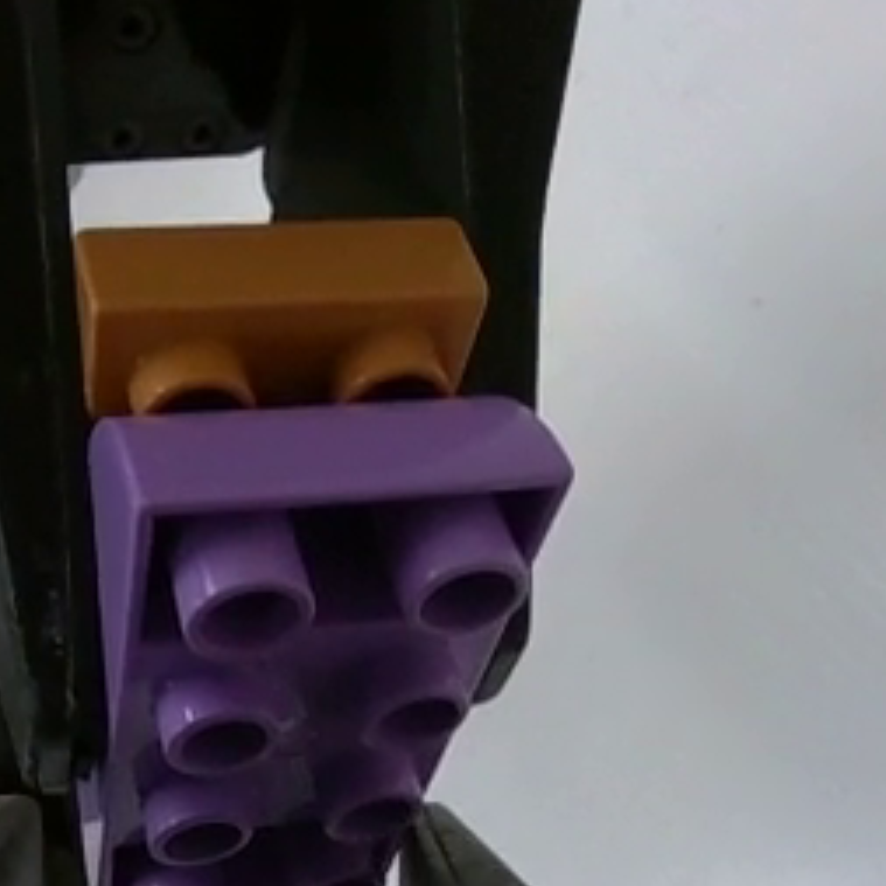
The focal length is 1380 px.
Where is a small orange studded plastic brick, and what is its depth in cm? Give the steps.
Pixel: (344, 309)
Endpoints: (81, 324), (486, 300)
Size in pixels = √((486 − 81)² + (324 − 300)²) = 406 px
Physical size ≈ 3.1 cm
Depth = focal length × physical size / size in pixels = 1380 × 3.1 / 406 = 10.5 cm
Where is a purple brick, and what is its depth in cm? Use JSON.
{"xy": [344, 513], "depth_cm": 10.3}
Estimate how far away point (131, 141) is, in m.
0.16
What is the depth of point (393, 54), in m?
0.12
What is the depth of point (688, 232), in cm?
38.6
